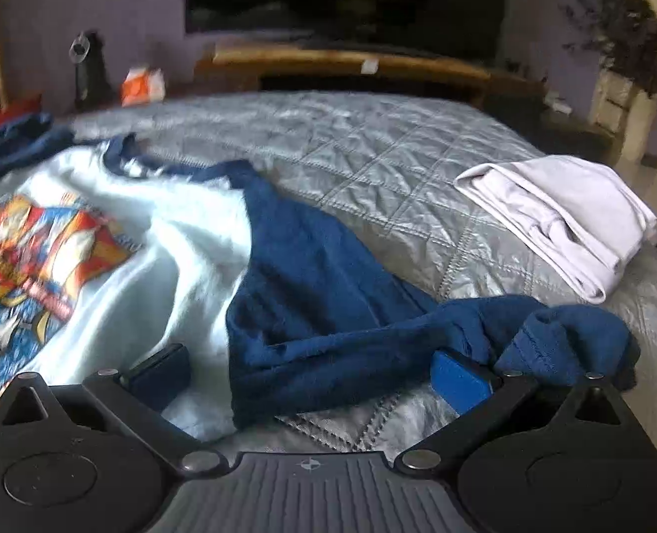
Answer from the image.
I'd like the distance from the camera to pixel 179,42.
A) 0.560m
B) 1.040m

B) 1.040m

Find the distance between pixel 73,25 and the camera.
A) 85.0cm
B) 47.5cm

A) 85.0cm

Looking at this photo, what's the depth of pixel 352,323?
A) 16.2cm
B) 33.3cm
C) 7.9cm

A) 16.2cm

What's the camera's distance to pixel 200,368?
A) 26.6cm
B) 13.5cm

B) 13.5cm

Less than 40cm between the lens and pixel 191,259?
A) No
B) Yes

B) Yes

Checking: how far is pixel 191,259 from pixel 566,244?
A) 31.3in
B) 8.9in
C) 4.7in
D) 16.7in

B) 8.9in

